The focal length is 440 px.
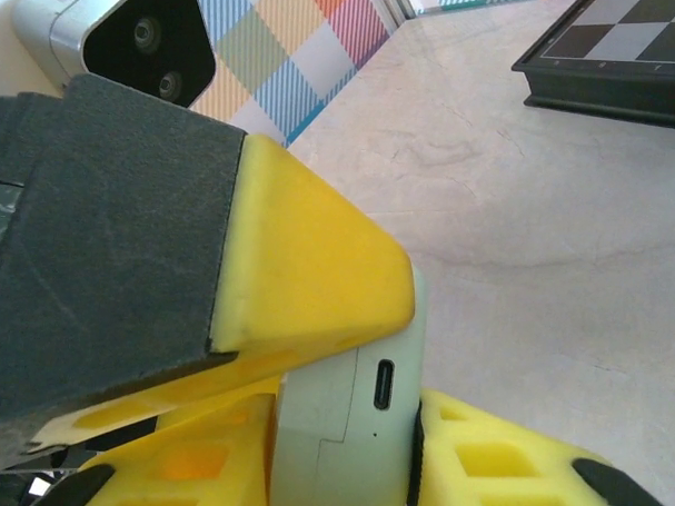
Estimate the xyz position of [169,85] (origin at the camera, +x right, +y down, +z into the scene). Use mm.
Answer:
(-50, -50, 129)

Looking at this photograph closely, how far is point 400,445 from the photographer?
0.247ft

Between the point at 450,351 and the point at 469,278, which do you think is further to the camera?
the point at 469,278

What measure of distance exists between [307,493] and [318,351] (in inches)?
0.96

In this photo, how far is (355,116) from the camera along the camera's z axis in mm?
596

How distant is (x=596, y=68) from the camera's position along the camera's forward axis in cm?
33.2

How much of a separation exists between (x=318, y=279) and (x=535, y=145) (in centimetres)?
37.0

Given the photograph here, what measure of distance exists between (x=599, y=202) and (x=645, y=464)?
0.17 m

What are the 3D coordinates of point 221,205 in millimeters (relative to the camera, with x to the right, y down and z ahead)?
(-17, -7, 63)

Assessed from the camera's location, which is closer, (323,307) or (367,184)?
(323,307)

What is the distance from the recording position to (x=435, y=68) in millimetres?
553

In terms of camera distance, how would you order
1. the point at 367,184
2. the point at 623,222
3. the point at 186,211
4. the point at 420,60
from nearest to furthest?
the point at 186,211 < the point at 623,222 < the point at 367,184 < the point at 420,60

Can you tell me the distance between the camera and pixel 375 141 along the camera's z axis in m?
0.53

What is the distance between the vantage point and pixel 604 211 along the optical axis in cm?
30.3

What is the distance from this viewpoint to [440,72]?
1.772 ft

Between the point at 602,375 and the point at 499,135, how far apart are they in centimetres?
24.5

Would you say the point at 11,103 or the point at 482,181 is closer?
the point at 11,103

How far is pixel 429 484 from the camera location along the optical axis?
64 millimetres

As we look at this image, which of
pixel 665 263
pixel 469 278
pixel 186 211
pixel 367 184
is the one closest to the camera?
pixel 186 211

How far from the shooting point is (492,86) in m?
0.46

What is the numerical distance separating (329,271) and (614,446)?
0.23 meters

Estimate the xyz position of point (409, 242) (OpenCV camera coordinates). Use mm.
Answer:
(65, -9, 392)

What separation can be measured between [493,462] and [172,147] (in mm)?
70
